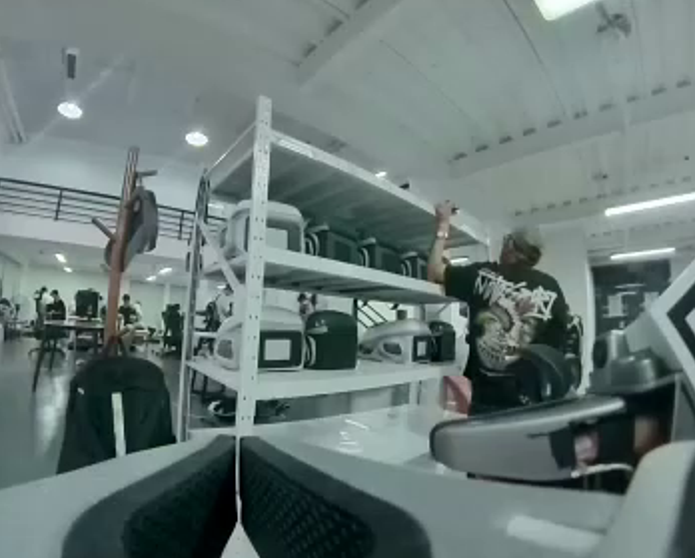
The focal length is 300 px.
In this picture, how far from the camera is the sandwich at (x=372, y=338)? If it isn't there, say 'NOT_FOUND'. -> NOT_FOUND
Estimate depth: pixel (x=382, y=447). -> 1.55 m
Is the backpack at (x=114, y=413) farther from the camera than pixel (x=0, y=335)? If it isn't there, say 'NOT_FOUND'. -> no
